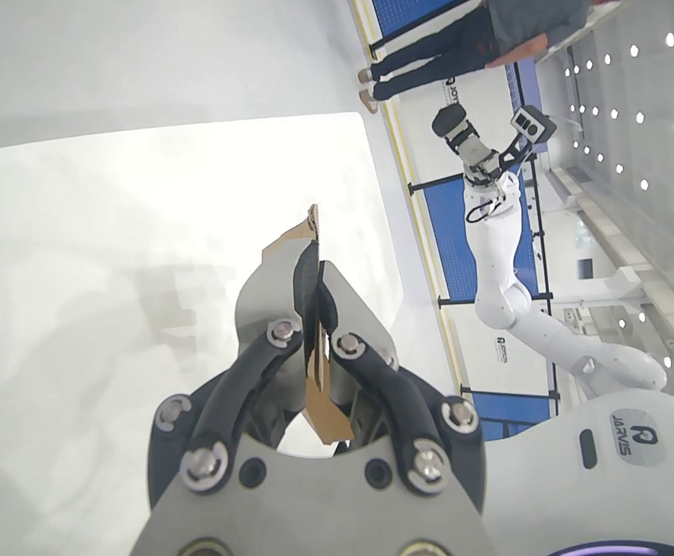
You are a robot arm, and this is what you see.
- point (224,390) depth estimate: 7 cm.
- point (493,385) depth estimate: 378 cm.
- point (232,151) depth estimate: 39 cm.
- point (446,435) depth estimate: 7 cm.
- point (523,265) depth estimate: 321 cm.
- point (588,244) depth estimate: 492 cm.
